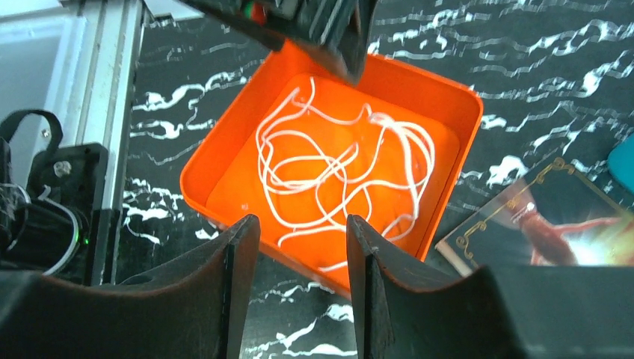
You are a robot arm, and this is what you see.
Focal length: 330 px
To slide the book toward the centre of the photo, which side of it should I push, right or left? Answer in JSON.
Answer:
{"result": "right"}
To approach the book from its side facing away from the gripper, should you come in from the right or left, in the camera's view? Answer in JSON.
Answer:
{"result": "right"}
